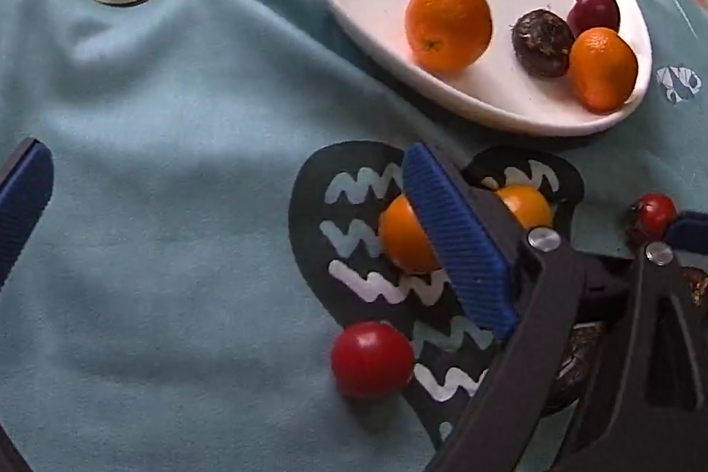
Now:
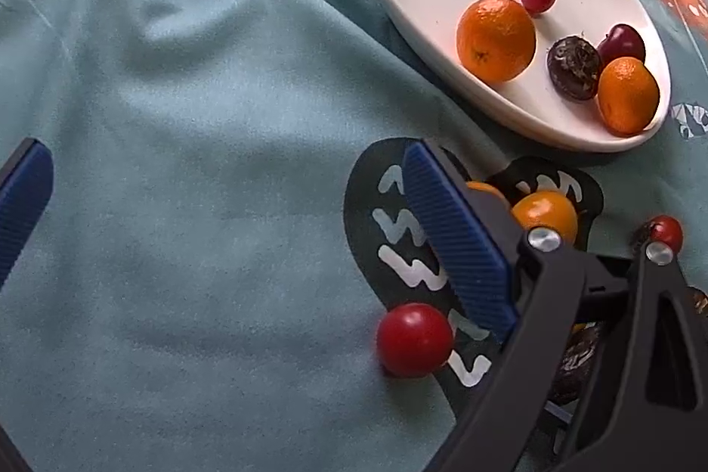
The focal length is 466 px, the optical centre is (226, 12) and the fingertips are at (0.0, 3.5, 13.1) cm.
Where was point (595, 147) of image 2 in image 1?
[570, 131]
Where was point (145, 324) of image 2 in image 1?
[90, 353]
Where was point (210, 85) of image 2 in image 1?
[142, 103]
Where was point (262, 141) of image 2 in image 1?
[195, 158]
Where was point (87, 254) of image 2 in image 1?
[28, 286]
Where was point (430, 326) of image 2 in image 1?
[386, 346]
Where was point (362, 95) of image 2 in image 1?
[303, 100]
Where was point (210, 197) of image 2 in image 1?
[145, 222]
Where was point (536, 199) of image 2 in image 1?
[504, 195]
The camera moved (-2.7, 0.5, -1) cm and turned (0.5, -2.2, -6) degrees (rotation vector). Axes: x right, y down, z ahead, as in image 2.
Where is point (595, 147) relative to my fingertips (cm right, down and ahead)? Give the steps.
In image 1: (570, 131)
Lens distortion: too large to triangulate
Estimated depth ~ 16.4 cm
Right of the camera ~ 17.8 cm
Down from the camera ~ 6.5 cm
From the fingertips = (right, down, depth) - fingertips = (17.8, 6.5, 16.4) - (0.0, 3.5, 13.1) = (17.8, 3.0, 3.3) cm
Would closing now pinch that exact spot? no
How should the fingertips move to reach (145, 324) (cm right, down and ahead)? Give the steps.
In image 1: (90, 353)
Lens distortion: too large to triangulate
Estimated depth ~ 13.8 cm
Right of the camera ~ -2.9 cm
Down from the camera ~ 11.2 cm
From the fingertips = (right, down, depth) - fingertips = (-2.9, 11.2, 13.8) - (0.0, 3.5, 13.1) = (-2.9, 7.7, 0.7) cm
Would closing now pinch that exact spot? no
